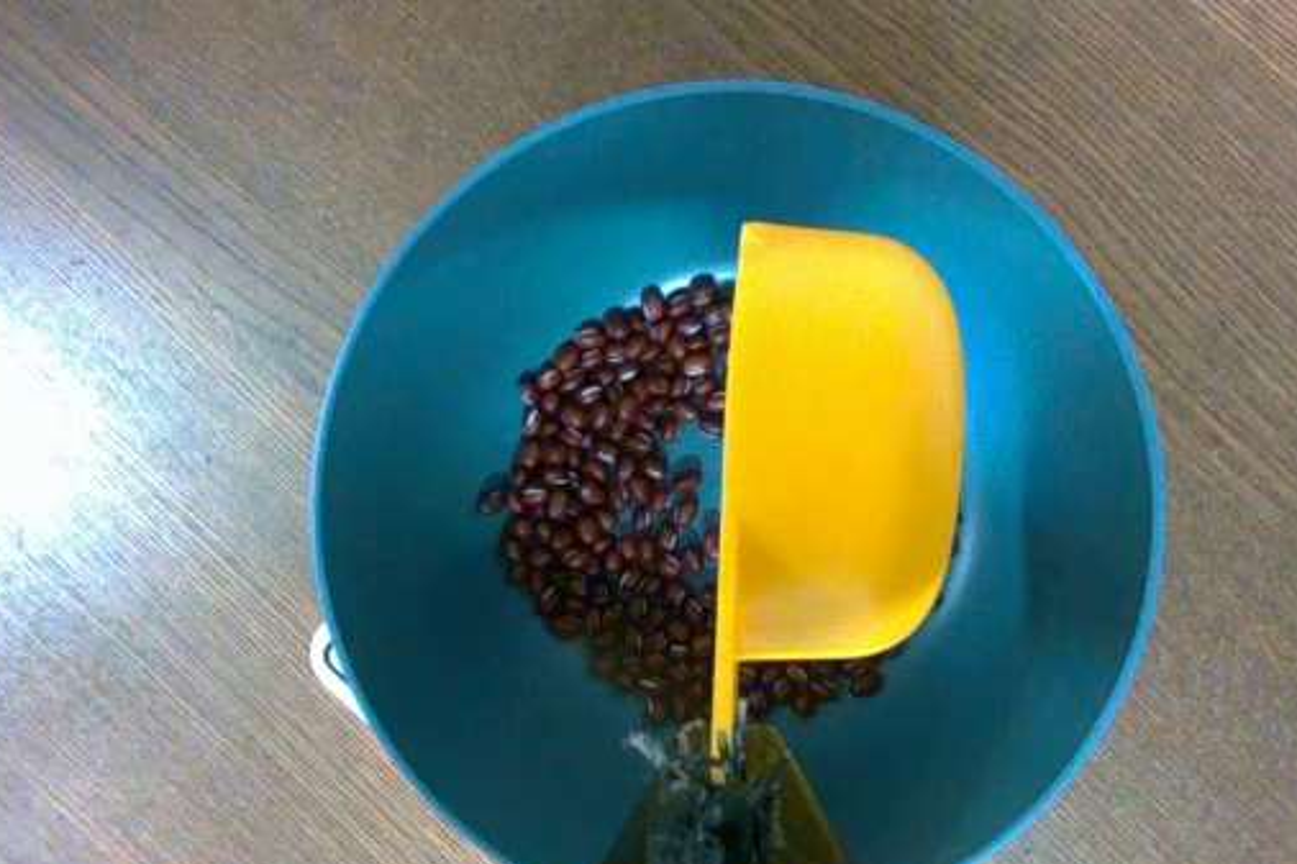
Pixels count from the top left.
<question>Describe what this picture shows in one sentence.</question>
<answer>A gripper holds a yellow scoop over a blue bowl containing dark reddish-brown beans, on a wood-grain surface.</answer>
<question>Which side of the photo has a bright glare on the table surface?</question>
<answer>The left side</answer>
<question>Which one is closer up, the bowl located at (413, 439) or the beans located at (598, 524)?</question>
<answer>the bowl</answer>
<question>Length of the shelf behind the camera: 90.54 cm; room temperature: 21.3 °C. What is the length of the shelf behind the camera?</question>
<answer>90.54 cm</answer>
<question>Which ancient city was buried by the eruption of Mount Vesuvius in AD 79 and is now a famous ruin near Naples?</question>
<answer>Pompeii</answer>
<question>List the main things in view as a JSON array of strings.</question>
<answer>["blue bowl", "dark reddish-brown beans", "yellow scoop", "wood-grain surface", "gripper"]</answer>
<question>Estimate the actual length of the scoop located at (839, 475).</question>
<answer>2.3 in</answer>
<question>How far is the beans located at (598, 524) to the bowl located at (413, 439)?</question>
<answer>2.1 in</answer>
